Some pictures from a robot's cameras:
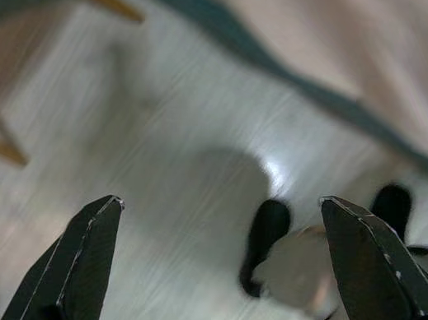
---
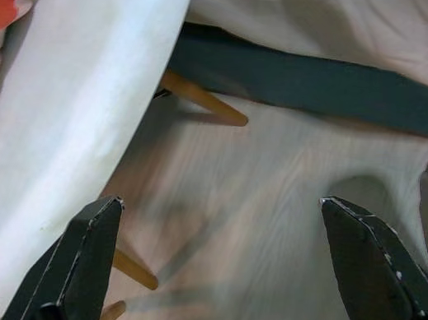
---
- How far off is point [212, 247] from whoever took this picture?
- roughly 0.678 m
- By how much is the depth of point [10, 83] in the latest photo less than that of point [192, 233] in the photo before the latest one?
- 0.436 m
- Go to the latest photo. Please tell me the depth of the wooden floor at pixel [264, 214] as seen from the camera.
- roughly 0.685 m
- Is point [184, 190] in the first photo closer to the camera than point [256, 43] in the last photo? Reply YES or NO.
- NO
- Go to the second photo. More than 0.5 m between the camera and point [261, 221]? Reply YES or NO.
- YES
